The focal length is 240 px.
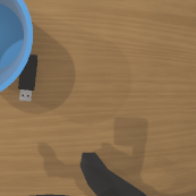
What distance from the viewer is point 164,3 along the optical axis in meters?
0.264

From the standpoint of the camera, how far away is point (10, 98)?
23.4 cm

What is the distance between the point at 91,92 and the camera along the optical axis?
10.25 inches

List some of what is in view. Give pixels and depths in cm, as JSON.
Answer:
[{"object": "plug", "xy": [27, 78], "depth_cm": 22.7}]

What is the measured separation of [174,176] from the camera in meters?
0.335

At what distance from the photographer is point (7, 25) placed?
0.696ft

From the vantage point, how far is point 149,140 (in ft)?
0.992

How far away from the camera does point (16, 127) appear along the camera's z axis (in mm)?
244
